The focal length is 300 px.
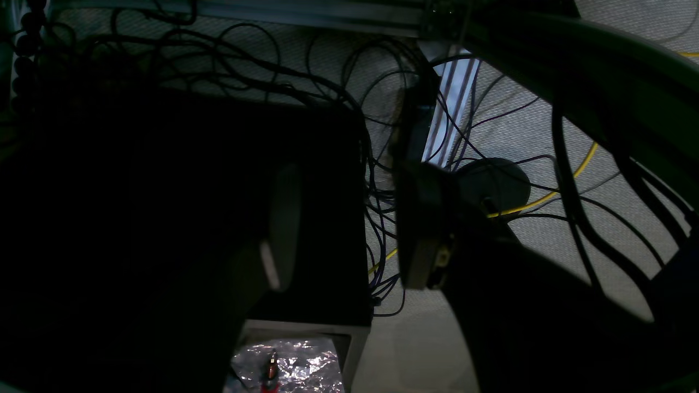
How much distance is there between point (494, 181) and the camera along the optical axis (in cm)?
55.2

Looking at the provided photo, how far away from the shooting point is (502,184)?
55.3 cm
